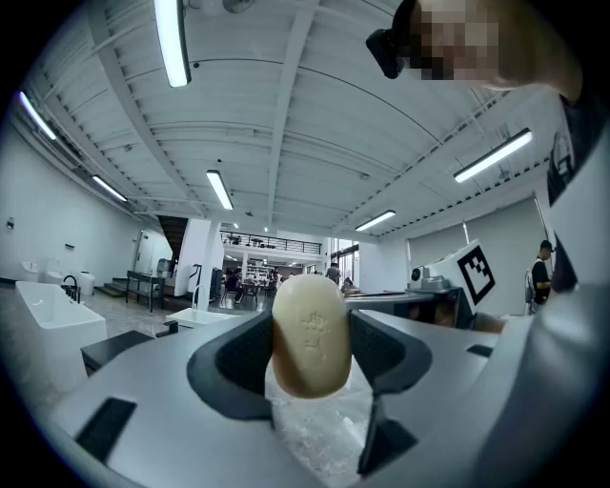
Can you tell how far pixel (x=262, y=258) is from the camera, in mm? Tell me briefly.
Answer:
The z-distance from the camera to pixel (x=262, y=258) is 5948 mm.
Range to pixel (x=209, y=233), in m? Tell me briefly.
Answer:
Measured from the camera, pixel (x=209, y=233) is 3.469 m away.
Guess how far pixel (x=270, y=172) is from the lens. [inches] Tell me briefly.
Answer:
From the lens, pixel (x=270, y=172) is about 74.8 in away.
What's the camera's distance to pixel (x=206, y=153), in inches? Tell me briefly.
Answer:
Pixel (x=206, y=153) has a depth from the camera of 65.6 in.
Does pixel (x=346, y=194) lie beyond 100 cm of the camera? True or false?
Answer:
True
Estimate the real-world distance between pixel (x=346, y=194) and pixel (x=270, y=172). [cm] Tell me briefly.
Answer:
The distance from pixel (x=346, y=194) to pixel (x=270, y=172) is 147.1 cm.
